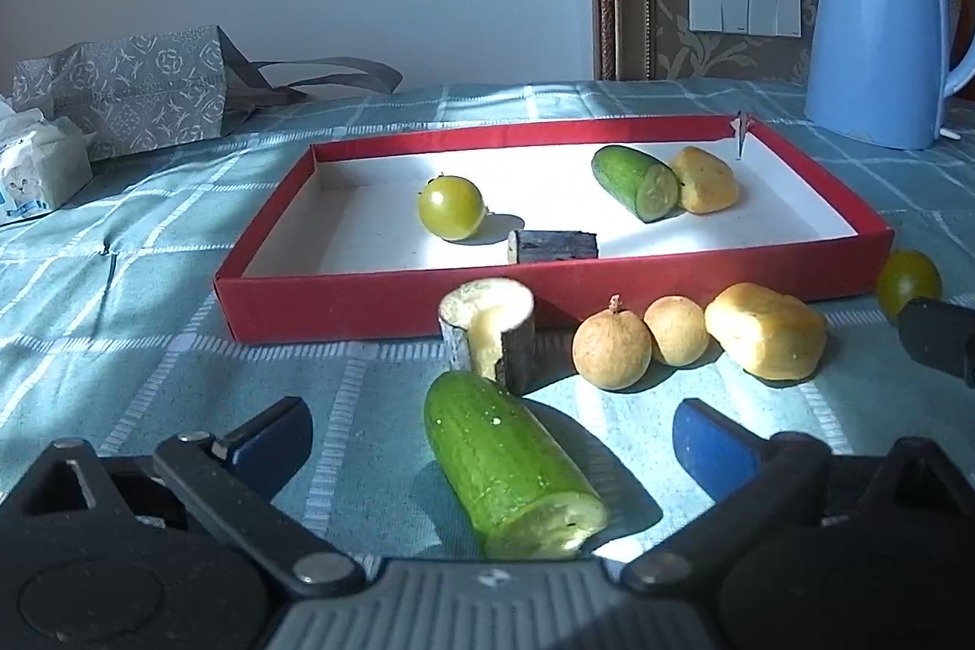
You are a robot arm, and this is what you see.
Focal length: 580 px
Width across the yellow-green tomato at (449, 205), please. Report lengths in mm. 35
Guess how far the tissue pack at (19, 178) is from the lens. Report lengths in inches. 15.4
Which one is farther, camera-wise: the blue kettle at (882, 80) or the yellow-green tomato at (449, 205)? blue kettle
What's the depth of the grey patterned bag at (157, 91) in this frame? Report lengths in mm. 509
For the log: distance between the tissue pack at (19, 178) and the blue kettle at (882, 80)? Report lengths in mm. 804
